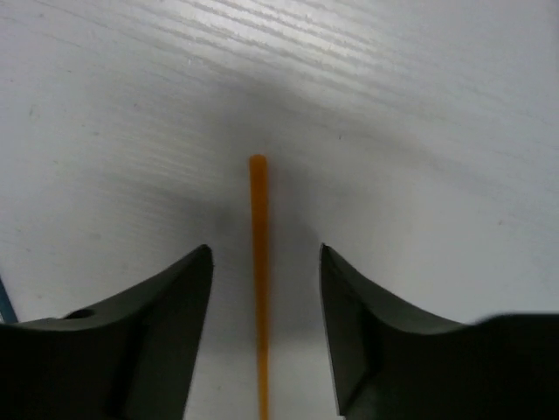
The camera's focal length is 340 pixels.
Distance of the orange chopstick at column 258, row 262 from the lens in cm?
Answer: That's 16.0cm.
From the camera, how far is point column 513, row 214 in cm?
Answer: The depth is 15.9cm.
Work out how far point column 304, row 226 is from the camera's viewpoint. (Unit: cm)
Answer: About 15.5cm.
